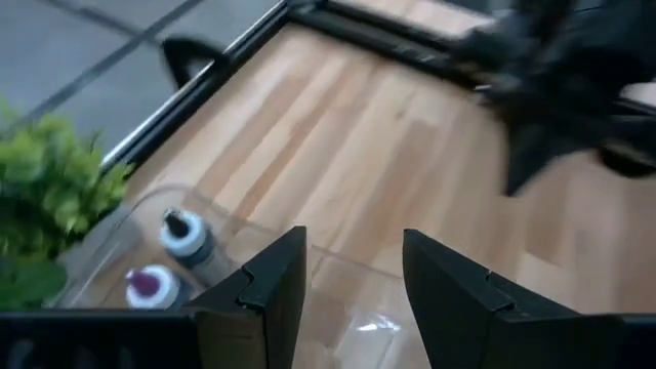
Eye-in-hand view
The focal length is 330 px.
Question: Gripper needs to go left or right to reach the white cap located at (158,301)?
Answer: Left, that's it.

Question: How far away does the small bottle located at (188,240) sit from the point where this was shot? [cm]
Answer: 23.2cm or so.

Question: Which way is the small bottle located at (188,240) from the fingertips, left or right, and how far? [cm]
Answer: Looks like 11.0cm to the left.

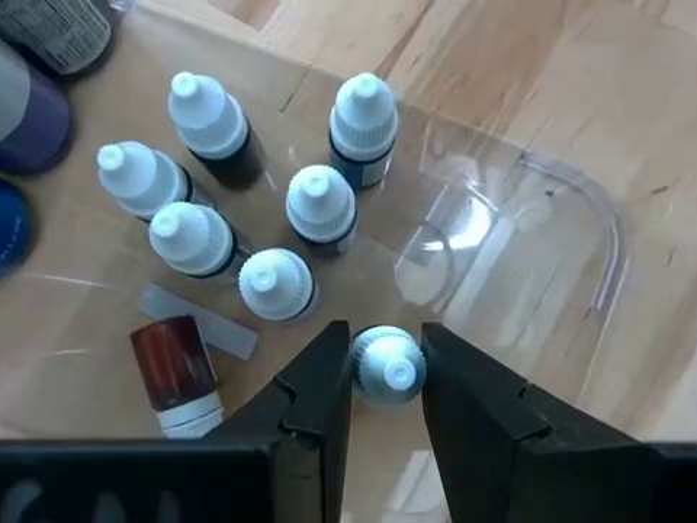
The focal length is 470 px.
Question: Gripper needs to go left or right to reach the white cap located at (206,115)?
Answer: Left, that's it.

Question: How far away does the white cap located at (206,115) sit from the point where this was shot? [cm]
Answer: 11.4cm or so.

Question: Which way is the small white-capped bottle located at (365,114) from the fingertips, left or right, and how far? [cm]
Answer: Looks like 0.7cm to the left.

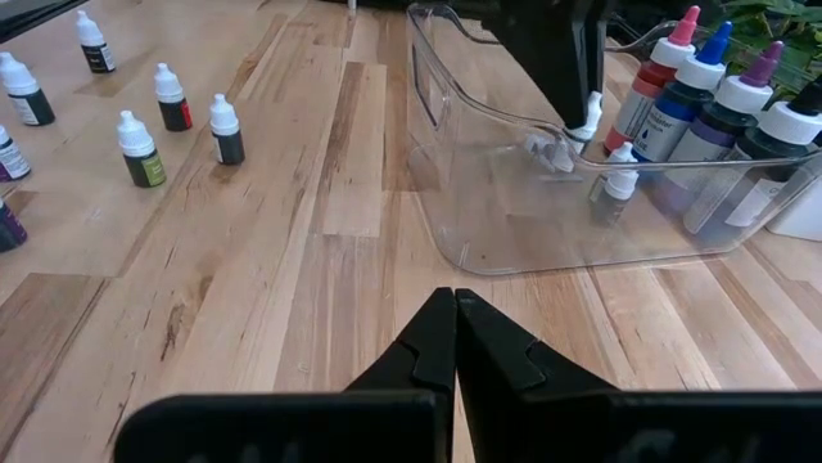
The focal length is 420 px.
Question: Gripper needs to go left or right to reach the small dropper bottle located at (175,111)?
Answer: Left, that's it.

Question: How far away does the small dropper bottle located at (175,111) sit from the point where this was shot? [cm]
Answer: 31.5cm or so.

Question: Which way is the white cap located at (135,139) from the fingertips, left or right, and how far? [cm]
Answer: Looks like 17.6cm to the left.

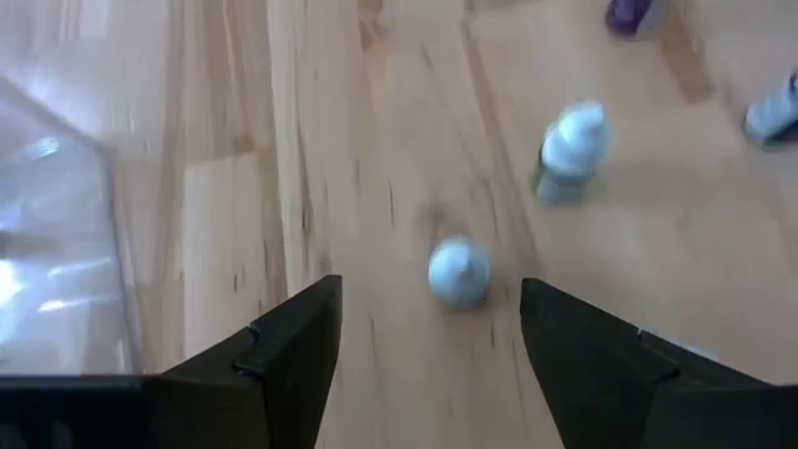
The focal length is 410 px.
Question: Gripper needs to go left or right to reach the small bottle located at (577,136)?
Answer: Right, that's it.

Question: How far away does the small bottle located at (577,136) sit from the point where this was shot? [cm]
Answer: 11.2cm or so.

